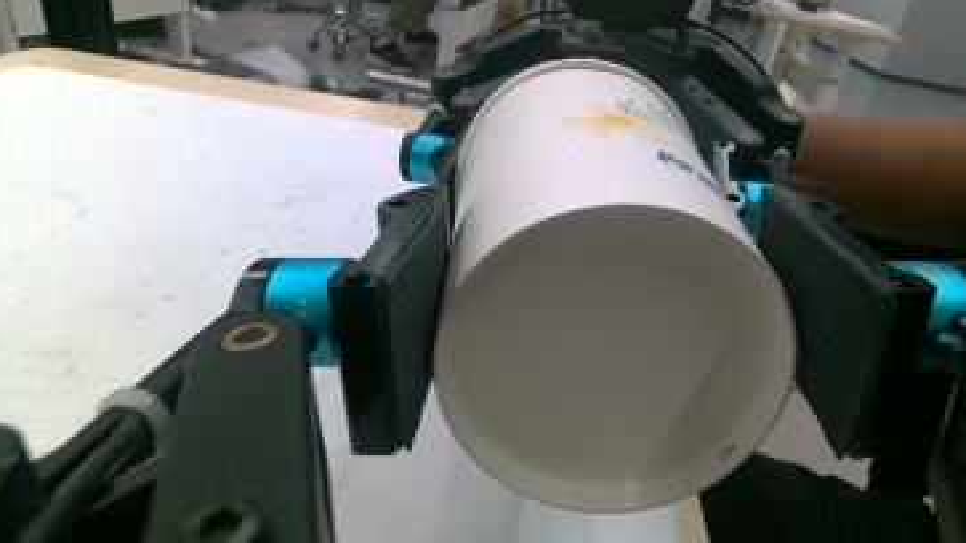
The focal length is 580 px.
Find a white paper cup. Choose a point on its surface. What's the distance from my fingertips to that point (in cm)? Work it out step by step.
Where the fingertips would meet: pixel (600, 261), depth ~ 11.4 cm
White paper cup: pixel (616, 350), depth ~ 8.3 cm
Forward = object depth - fingertip depth = 8.3 - 11.4 = -3.1 cm
Right of the fingertips ~ 0.0 cm
Down from the fingertips ~ 1.1 cm
Total distance = sqrt(forward**2 + right**2 + down**2) = sqrt((-3.1)**2 + 0.0**2 + 1.1**2) = 3.3 cm
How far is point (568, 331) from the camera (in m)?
0.08
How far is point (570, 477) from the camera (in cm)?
8.8
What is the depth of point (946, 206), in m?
0.32
